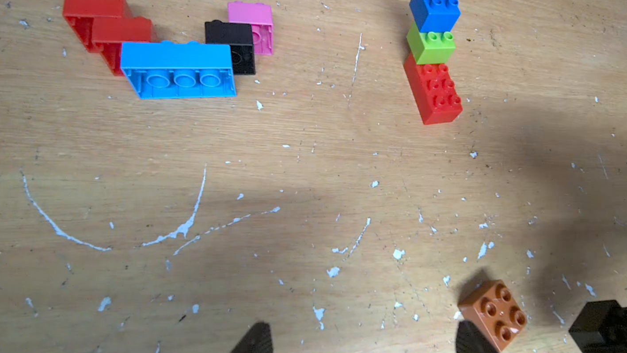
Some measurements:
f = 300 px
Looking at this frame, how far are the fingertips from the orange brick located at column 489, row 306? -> roughly 14.9 cm
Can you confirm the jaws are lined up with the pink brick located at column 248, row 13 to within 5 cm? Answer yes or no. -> no
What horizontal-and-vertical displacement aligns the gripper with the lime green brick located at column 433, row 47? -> right by 6.6 cm, up by 5.9 cm
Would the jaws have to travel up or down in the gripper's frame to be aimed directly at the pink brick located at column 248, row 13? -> up
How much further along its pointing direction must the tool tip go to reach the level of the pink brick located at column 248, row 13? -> roughly 18.5 cm
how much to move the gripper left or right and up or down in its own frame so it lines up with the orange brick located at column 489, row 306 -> right by 9.2 cm, down by 8.5 cm
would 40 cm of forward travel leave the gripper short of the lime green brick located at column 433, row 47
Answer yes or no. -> no
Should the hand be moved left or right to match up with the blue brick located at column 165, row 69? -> left
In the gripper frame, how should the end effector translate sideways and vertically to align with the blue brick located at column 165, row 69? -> left by 12.2 cm, up by 5.4 cm
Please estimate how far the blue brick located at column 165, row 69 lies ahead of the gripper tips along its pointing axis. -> roughly 13.5 cm
